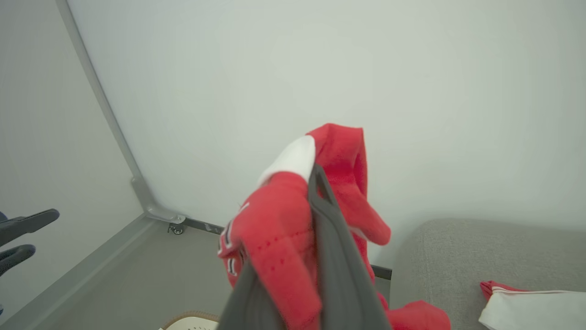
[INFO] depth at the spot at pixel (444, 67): 36 centimetres
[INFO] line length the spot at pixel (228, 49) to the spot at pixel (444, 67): 43 centimetres
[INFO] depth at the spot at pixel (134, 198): 90 centimetres
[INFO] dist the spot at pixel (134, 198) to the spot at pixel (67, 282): 34 centimetres
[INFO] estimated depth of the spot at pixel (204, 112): 63 centimetres
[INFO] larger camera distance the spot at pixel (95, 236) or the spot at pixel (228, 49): the spot at pixel (95, 236)
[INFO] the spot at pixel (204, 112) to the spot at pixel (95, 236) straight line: 62 centimetres
